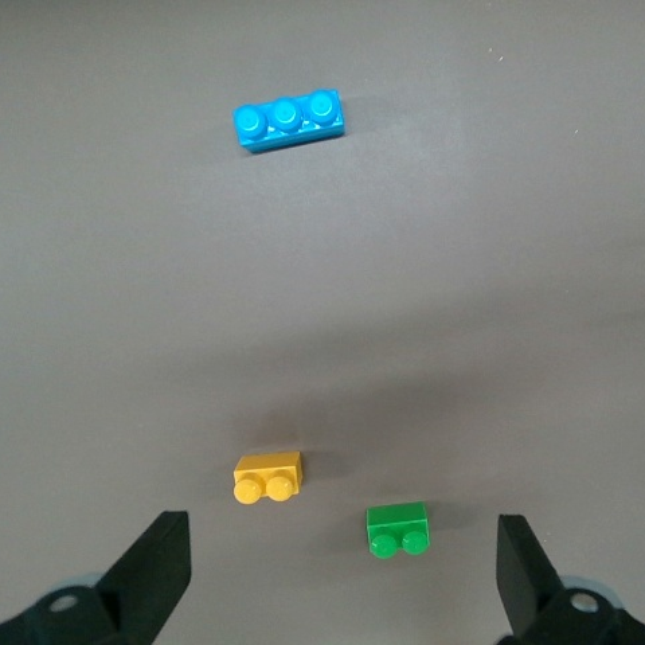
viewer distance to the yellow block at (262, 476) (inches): 20.4
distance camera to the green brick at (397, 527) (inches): 21.2
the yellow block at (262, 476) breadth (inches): 2.6
